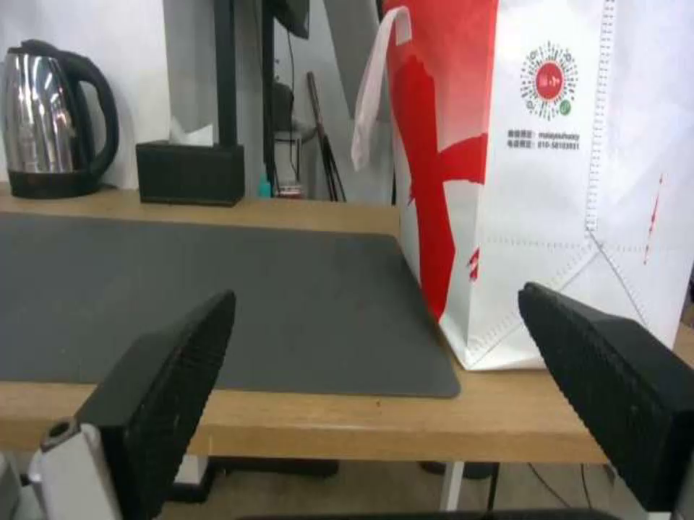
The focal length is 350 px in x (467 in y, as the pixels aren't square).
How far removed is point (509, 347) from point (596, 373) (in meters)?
0.24

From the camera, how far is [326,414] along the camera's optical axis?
0.875 feet

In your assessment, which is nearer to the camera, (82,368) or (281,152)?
(82,368)

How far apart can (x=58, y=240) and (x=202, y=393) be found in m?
0.60

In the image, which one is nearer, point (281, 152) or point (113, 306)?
point (113, 306)

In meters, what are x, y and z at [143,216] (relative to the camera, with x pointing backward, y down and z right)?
(-0.682, -0.067, -0.392)

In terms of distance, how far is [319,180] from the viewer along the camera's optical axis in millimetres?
2867

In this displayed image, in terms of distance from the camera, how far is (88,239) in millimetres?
553

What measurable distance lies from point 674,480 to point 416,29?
307mm

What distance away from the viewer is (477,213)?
11.54 inches

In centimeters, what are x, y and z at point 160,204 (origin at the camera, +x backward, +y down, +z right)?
(-77.0, -9.4, -40.5)

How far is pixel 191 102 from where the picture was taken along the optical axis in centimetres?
92.3

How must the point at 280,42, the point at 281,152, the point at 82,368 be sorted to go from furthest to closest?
the point at 280,42, the point at 281,152, the point at 82,368

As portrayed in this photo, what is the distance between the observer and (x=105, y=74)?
81.8 cm

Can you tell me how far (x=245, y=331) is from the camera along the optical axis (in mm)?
357

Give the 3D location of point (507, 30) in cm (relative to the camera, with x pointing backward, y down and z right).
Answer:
(-26.8, -13.2, 12.1)

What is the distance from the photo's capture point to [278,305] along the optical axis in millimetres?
406

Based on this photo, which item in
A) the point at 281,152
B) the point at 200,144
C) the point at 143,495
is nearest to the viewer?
the point at 143,495

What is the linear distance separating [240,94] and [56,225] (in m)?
0.76

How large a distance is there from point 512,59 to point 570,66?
0.04m

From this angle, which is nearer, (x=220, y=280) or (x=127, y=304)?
(x=127, y=304)

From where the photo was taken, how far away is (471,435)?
261mm

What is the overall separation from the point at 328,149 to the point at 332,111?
25.5 centimetres
